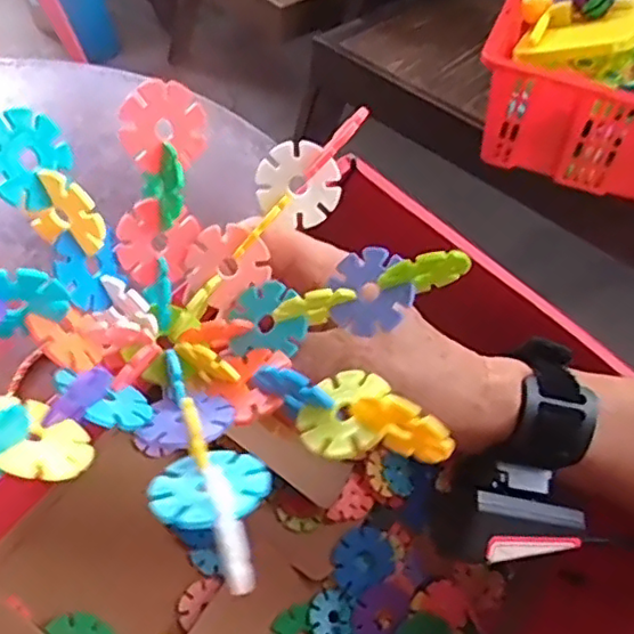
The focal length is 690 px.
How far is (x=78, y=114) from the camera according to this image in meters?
0.73

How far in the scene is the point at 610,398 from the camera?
0.985 feet

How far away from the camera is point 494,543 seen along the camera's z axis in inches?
11.40

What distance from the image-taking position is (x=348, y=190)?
365 mm

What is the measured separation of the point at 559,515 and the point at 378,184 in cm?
18.3

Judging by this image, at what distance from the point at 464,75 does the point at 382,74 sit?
0.429 ft

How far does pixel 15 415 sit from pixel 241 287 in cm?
11.2

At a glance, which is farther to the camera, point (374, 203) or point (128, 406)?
point (374, 203)

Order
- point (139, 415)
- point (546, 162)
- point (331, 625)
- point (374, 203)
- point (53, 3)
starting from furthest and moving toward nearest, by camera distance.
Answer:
1. point (53, 3)
2. point (546, 162)
3. point (331, 625)
4. point (374, 203)
5. point (139, 415)

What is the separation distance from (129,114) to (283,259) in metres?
0.08

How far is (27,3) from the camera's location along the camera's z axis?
1.56 metres

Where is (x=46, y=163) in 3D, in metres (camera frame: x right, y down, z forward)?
(-0.089, -0.050, 0.227)

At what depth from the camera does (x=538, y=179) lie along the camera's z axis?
0.91 meters

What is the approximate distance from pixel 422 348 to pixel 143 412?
0.362 feet

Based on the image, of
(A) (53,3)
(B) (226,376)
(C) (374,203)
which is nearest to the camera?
(B) (226,376)

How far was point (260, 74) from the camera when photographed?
1.47 meters

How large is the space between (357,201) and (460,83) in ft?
2.44

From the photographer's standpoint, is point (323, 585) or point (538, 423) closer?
point (538, 423)

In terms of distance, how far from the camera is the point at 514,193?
0.96 metres

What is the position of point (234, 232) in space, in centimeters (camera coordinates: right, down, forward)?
(-3.1, -3.2, 26.0)

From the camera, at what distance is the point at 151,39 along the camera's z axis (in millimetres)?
1686

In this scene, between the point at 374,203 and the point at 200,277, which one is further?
the point at 374,203

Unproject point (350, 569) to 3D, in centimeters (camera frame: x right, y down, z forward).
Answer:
(2.1, 16.0, 43.0)
